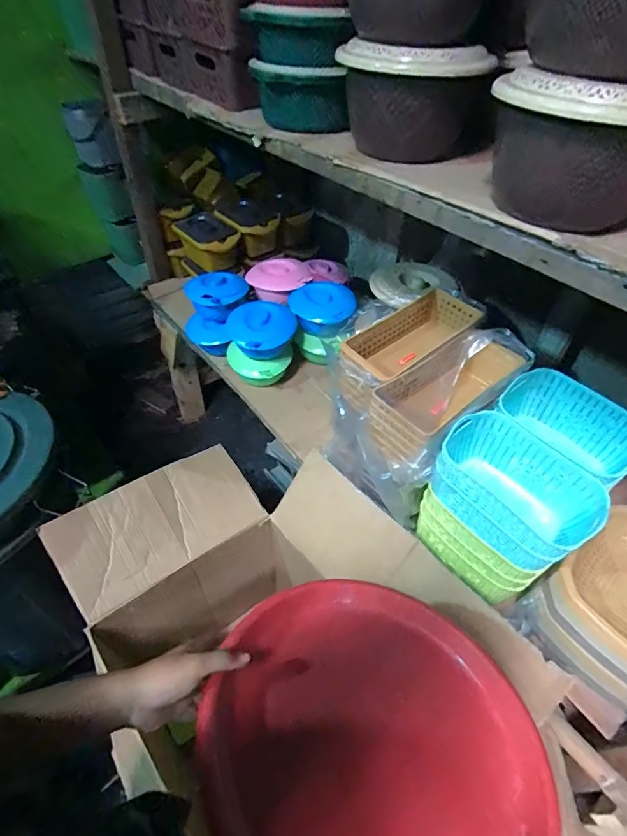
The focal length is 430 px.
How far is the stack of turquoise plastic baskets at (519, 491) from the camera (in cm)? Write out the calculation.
Edges: (449, 431), (596, 534)
True size ≈ 30.0 cm
Apparent size = √((596 − 449)² + (534 − 431)²) = 179 px
Distance from the camera = focal length × true size / apparent size = 430 × 30.0 / 179 = 72.1 cm
